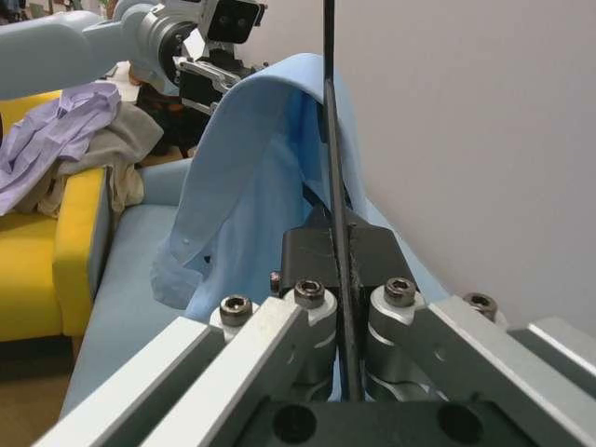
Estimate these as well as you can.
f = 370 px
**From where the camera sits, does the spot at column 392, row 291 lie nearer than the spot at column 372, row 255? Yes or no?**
Yes

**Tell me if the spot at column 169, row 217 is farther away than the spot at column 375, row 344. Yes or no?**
Yes

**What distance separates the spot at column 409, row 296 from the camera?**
Around 4.7in

